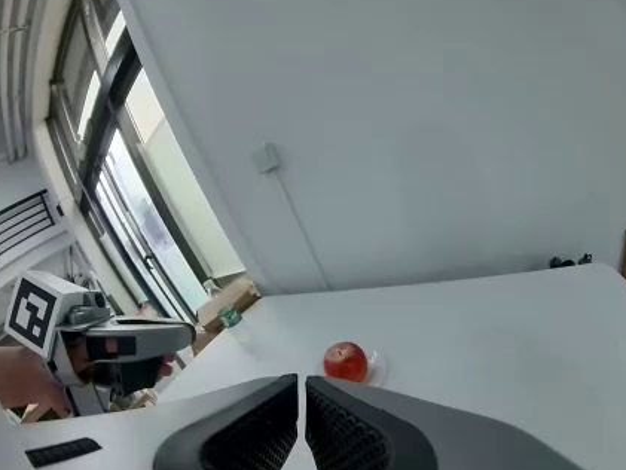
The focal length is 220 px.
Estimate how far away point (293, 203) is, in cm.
74.4
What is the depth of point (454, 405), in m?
0.257
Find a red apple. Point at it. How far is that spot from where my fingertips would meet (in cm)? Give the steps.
Where the fingertips would meet: at (289, 370), depth: about 10.7 cm
Red apple: at (345, 359), depth: about 36.2 cm
Forward = object depth - fingertip depth = 36.2 - 10.7 = 25.5 cm
Right of the fingertips: about 7.9 cm
Down from the fingertips: about 10.8 cm
Distance = sqrt(forward^2 + right^2 + down^2) = sqrt(25.5^2 + 7.9^2 + 10.8^2) = 28.8 cm
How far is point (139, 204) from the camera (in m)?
1.759
